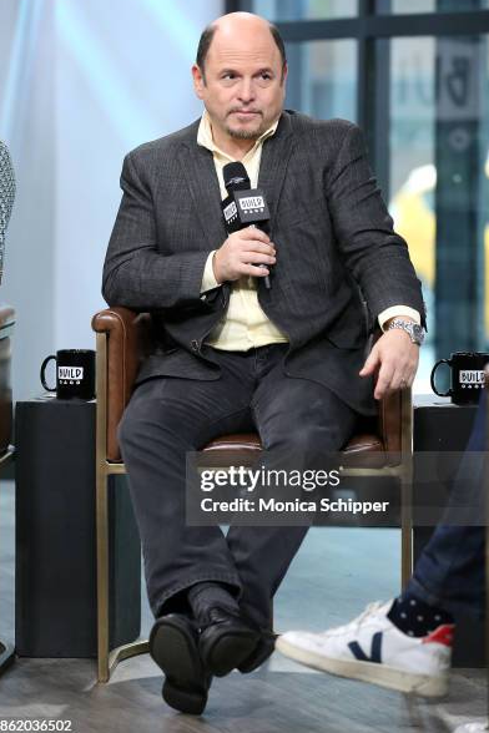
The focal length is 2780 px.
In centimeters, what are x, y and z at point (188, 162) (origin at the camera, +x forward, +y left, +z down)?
(635, 13, -47)

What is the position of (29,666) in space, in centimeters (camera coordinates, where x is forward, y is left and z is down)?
(646, 50, 70)

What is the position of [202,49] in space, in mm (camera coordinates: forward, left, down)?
(6260, 94, -715)

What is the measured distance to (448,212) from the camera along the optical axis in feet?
40.1

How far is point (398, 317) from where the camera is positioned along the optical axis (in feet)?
19.1

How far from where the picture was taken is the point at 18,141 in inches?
415

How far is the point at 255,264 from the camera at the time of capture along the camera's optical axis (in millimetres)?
6027

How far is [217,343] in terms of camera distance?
244 inches

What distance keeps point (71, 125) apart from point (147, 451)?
16.5ft

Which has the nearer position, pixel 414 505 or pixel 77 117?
pixel 414 505

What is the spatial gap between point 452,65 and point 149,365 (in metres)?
6.06

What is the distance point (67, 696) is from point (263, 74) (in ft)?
4.69

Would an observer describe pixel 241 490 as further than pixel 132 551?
No

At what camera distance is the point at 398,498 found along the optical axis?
6313mm

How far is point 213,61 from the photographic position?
617 centimetres

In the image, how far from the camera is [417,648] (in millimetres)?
4860

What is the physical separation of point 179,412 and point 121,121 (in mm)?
4917

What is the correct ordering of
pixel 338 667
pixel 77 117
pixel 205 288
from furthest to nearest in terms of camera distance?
pixel 77 117 > pixel 205 288 > pixel 338 667

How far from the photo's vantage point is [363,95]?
11920 millimetres

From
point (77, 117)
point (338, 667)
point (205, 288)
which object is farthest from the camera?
point (77, 117)

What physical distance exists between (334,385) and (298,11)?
6.38m

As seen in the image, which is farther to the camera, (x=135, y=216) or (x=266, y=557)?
(x=135, y=216)

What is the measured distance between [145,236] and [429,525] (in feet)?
3.02
